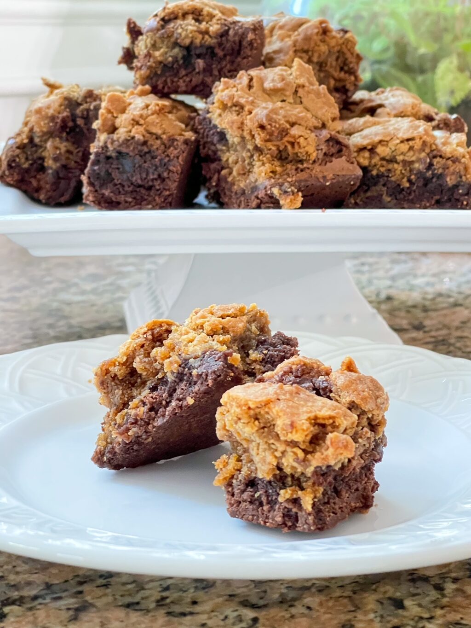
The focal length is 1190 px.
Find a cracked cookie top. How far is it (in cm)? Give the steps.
Pixel: (143, 115)
Edges: (100, 113), (194, 118)
Apparent size = sqrt((194 - 100)^2 + (118 - 113)^2) = 94 px
Physical size: about 3.8 cm
Depth = focal length * physical size / apparent size = 1190 * 3.8 / 94 = 48.1 cm
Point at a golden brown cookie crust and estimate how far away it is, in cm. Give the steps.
Pixel: (171, 352)
Edges: (101, 393), (264, 311)
Apparent size = sqrt((264 - 101)^2 + (393 - 311)^2) = 182 px
Physical size: about 5.4 cm
Depth = focal length * physical size / apparent size = 1190 * 5.4 / 182 = 35.3 cm
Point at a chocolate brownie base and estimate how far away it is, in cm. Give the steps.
Pixel: (186, 407)
Edges: (99, 465), (285, 335)
Apparent size = sqrt((285 - 99)^2 + (465 - 335)^2) = 227 px
Physical size: about 6.5 cm
Depth = focal length * physical size / apparent size = 1190 * 6.5 / 227 = 34.1 cm
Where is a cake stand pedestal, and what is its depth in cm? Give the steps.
Pixel: (263, 285)
Edges: (135, 289), (397, 336)
Apparent size = sqrt((397 - 135)^2 + (336 - 289)^2) = 266 px
Physical size: about 11.2 cm
Depth = focal length * physical size / apparent size = 1190 * 11.2 / 266 = 50.1 cm
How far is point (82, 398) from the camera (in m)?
0.381
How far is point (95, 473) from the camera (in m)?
0.343
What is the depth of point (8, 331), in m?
0.523
